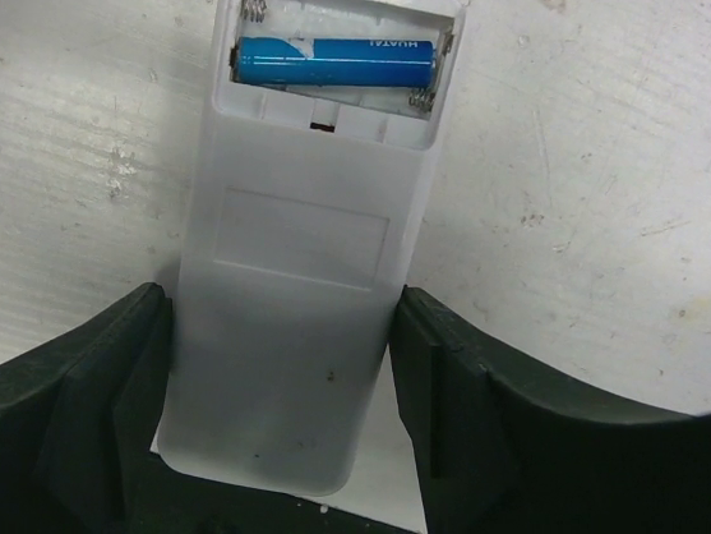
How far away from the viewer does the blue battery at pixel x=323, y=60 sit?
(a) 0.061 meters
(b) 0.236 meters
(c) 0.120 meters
(c) 0.120 meters
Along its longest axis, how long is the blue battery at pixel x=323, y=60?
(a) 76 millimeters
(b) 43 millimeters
(b) 43 millimeters
